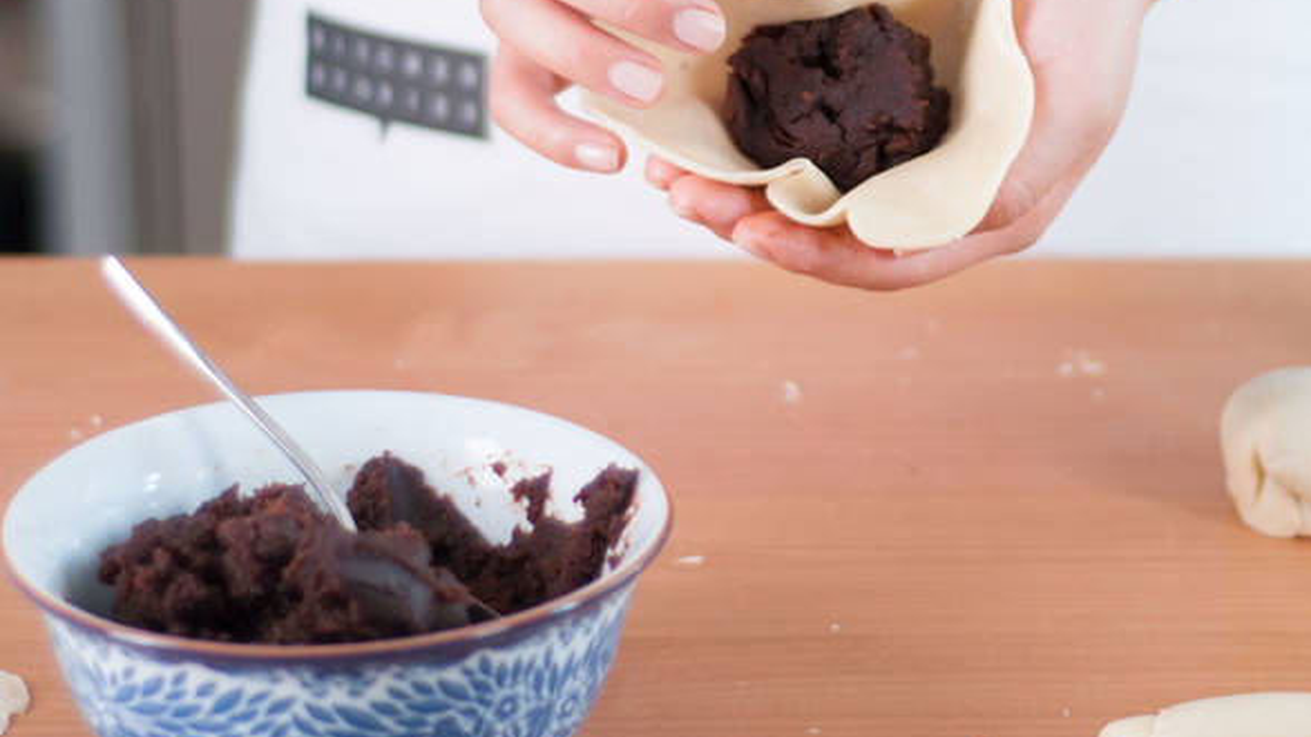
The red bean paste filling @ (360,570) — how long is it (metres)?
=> 0.107
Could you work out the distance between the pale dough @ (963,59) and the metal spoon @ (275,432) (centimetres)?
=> 23.5
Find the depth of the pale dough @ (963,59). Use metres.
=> 0.834
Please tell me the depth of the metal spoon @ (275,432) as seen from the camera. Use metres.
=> 0.681
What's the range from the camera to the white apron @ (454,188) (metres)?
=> 1.026
